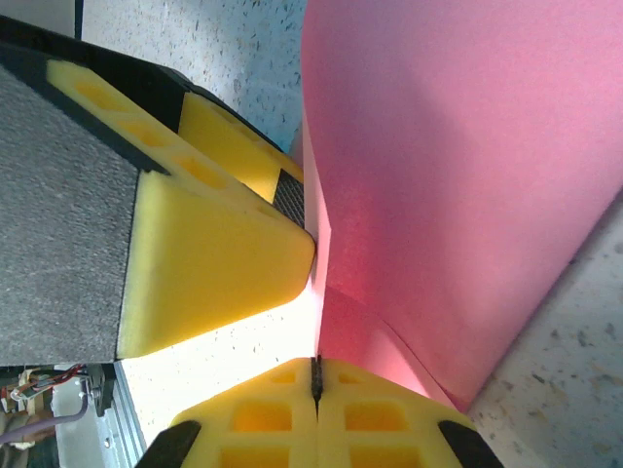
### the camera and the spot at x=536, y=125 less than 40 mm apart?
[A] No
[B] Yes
A

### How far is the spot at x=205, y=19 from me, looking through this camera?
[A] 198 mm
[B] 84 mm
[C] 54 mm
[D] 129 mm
A

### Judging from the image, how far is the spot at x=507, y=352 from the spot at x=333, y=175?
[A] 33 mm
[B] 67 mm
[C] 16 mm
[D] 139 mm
B

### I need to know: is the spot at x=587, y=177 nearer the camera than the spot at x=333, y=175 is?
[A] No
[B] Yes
B

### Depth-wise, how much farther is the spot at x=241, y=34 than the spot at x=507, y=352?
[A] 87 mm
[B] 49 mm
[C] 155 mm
A

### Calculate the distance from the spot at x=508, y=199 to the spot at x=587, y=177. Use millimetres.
15 mm.

